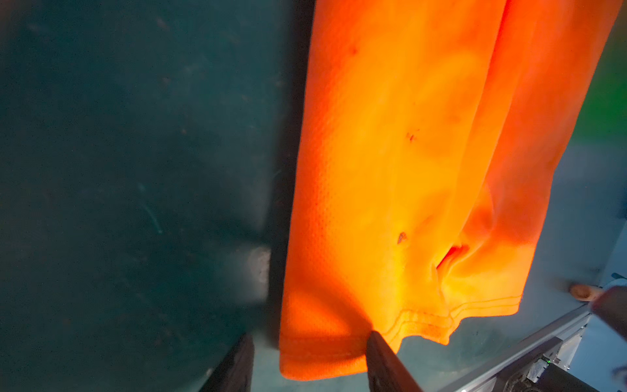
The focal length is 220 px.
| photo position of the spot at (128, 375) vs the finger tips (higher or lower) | lower |
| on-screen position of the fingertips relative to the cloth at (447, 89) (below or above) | below |
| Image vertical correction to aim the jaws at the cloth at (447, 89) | up |
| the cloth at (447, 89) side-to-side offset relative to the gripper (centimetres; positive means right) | 6 |
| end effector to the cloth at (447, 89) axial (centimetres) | 4 |
